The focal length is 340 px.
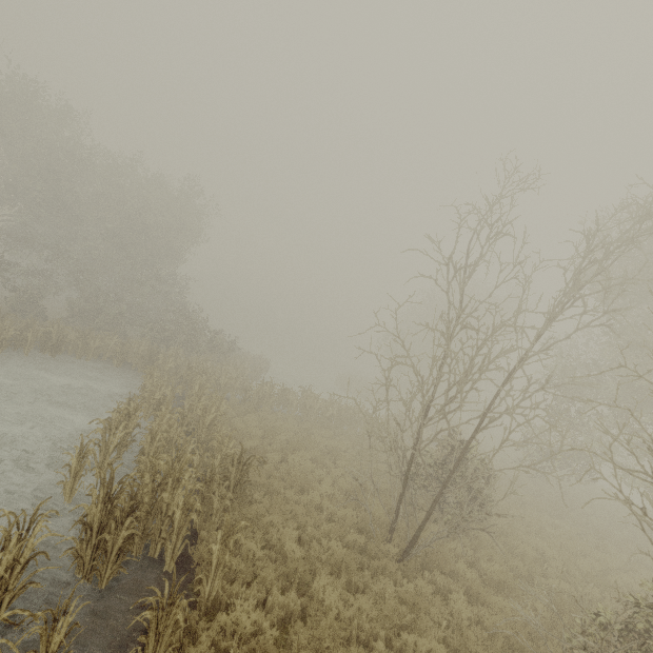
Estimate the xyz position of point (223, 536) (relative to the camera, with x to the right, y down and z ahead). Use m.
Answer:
(-1.81, 3.72, 5.96)

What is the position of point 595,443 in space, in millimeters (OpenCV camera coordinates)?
(12669, 5549, 15714)

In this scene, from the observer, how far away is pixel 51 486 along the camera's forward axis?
808 centimetres

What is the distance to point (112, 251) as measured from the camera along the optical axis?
26.9m

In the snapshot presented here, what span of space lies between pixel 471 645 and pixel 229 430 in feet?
35.0

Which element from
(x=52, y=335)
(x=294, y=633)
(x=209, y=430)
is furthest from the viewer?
(x=52, y=335)

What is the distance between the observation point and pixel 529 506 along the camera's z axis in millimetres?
15764

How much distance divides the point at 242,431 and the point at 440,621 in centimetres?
985

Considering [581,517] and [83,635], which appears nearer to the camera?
[83,635]

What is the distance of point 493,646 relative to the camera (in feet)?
20.7

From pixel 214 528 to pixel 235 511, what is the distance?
68cm

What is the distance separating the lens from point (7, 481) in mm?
7827

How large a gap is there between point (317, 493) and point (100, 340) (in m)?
17.4

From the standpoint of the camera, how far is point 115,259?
87.3 feet

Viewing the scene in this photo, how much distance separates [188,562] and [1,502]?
13.7 ft

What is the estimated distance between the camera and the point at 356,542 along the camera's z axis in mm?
8530

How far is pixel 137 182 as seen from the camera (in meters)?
31.1

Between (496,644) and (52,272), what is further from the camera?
(52,272)

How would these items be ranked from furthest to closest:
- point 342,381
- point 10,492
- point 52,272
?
point 342,381 → point 52,272 → point 10,492

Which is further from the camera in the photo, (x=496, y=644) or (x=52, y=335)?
(x=52, y=335)

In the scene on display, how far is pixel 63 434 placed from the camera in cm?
1072

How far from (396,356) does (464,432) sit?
68.5 ft
